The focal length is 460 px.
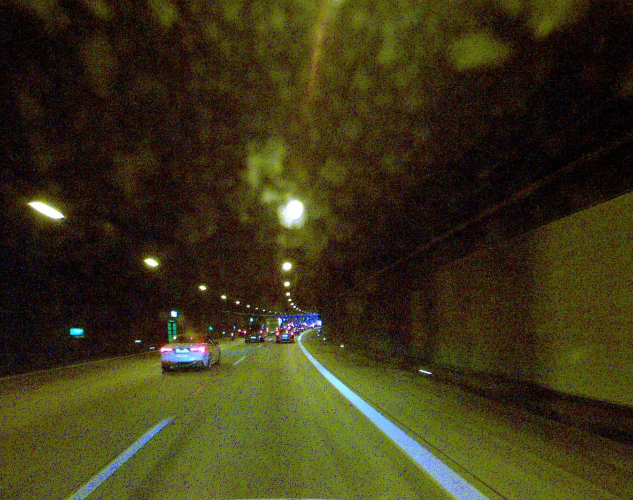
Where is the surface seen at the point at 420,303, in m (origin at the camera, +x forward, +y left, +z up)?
(17.37, -3.75, -2.02)

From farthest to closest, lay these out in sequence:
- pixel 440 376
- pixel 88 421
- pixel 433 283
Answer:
pixel 433 283 → pixel 440 376 → pixel 88 421

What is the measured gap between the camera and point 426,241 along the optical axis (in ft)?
54.5

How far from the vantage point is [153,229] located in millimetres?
18398

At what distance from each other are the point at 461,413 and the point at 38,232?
16.8m

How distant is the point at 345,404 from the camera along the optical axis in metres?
8.94

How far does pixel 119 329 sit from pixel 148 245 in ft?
46.7

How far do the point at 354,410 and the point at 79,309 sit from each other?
20.1 m

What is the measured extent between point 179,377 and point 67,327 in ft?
37.0

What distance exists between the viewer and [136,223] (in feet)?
56.4

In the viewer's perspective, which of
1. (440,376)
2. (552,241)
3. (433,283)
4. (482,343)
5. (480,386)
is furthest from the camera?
(433,283)

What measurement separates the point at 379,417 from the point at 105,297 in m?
24.3

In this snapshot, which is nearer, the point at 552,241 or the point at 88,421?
the point at 88,421

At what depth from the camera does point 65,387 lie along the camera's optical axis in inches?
449

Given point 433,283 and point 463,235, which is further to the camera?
point 433,283

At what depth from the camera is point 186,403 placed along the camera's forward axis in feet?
29.1

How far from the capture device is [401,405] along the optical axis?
8839 mm

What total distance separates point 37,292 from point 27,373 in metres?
5.19

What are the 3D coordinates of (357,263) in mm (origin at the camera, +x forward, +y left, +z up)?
(27732, -2252, -873)

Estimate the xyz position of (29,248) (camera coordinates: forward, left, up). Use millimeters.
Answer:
(18837, 12547, 121)

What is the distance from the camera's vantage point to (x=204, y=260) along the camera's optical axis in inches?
984

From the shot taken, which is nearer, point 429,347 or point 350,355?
point 429,347

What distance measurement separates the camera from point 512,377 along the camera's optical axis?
10672mm
